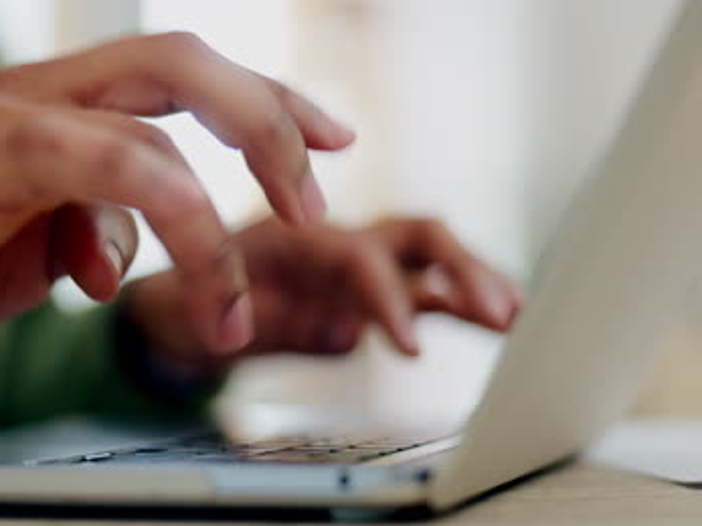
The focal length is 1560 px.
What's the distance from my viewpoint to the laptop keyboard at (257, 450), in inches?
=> 16.9 in
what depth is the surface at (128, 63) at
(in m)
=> 0.468 m
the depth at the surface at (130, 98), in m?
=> 0.474 m
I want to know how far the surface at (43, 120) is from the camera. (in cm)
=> 41.9 cm
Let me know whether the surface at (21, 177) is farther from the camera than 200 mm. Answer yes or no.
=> yes
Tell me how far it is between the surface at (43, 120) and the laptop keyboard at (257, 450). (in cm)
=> 10.7 cm
